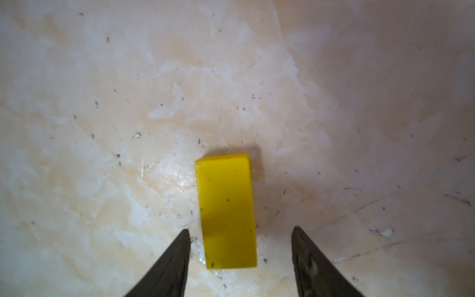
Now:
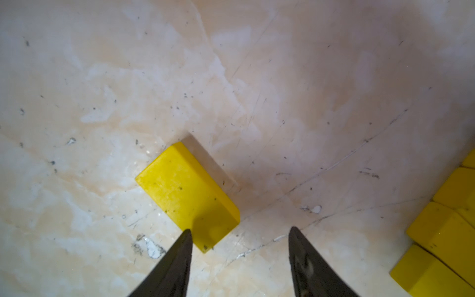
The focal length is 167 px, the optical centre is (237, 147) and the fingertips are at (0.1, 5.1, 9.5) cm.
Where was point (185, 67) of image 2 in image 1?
[255, 66]
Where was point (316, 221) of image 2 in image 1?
[385, 246]
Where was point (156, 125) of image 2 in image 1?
[221, 126]
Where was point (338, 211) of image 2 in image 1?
[414, 238]
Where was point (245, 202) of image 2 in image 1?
[306, 215]
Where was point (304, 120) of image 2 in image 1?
[382, 131]
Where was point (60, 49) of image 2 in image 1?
[136, 45]
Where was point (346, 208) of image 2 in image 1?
[424, 236]
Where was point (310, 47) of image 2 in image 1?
[397, 49]
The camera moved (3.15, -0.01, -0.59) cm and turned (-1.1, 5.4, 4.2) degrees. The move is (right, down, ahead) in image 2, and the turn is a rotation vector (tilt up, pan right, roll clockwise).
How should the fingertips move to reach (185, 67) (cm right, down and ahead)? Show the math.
In image 1: (255, 66)
Lens distortion: small
Corrected for the turn = (255, 66) rotated by (1.1, -5.4, -4.2) degrees = (233, 62)
Shift in x = 233 − 185 = 48 px
Pixels from centre = 233 − 237 = -4 px
Depth = (focal length × move right − pixels from centre × move ahead) ÷ shift = (167 × 3.15 − (-4) × (-0.59)) ÷ 48 = (526.05 − 2.36) ÷ 48 = 523.69 ÷ 48 = 10.9 cm
Right of the camera ≈ -3.4 cm
Down from the camera ≈ -4.9 cm
From the fingertips = (right, down, depth) − fingertips = (-3.4, -4.9, 10.9) − (0.1, 5.1, 9.5) = (-3.5, -10.0, 1.4) cm
Between the fingers? no
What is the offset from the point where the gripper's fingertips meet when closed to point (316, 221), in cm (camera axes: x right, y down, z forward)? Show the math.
In image 1: (385, 246)
Lens distortion: small
Corrected for the turn = (385, 246) rotated by (1.1, -5.4, -4.2) degrees = (364, 225)
Shift in x = 364 − 316 = 48 px
Pixels from centre = 364 − 237 = 127 px
Depth = (focal length × move right − pixels from centre × move ahead) ÷ shift = (167 × 3.15 − 127 × (-0.59)) ÷ 48 = (526.05 − (-74.93)) ÷ 48 = 600.98 ÷ 48 = 12.5 cm
Right of the camera ≈ 5.9 cm
Down from the camera ≈ 5.2 cm
From the fingertips = (right, down, depth) − fingertips = (5.9, 5.2, 12.5) − (0.1, 5.1, 9.5) = (5.8, 0.1, 3.0) cm
Between the fingers? no
